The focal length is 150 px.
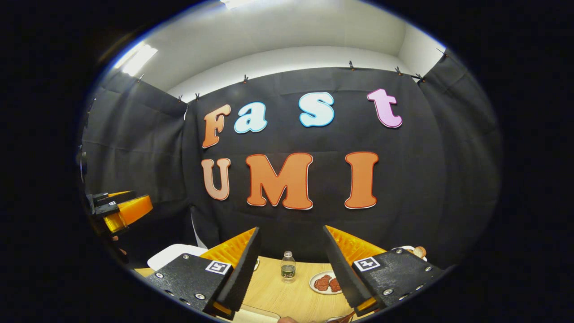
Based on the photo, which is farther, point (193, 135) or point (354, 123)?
point (193, 135)

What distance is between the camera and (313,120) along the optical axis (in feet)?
2.23

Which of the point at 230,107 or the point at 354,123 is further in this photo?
the point at 230,107

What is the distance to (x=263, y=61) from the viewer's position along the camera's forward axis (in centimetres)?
90.4

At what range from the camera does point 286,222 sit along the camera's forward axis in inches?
26.42

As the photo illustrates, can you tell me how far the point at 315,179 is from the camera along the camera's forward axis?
650 mm

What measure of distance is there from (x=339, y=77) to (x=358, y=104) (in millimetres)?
243

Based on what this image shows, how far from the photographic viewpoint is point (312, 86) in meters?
0.70

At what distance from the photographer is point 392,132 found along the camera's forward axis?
1.871 ft

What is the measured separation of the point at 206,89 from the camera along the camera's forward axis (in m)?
1.03

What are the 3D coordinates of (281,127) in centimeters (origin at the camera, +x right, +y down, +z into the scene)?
(-3.4, -22.0, 71.8)

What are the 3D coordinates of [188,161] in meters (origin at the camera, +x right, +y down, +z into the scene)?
(-0.752, -0.027, 0.891)

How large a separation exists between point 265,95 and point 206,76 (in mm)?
1017

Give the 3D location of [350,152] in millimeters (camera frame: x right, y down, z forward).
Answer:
(284, -66, 621)

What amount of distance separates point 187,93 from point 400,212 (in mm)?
2169

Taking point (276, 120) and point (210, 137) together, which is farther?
point (210, 137)

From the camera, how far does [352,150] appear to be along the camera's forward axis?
2.029ft

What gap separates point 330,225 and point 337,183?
233 millimetres

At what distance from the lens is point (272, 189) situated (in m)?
0.70

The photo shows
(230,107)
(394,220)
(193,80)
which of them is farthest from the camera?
(193,80)

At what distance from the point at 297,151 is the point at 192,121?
903mm

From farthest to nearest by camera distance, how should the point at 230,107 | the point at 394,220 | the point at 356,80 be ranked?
1. the point at 230,107
2. the point at 356,80
3. the point at 394,220

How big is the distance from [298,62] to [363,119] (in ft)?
2.38
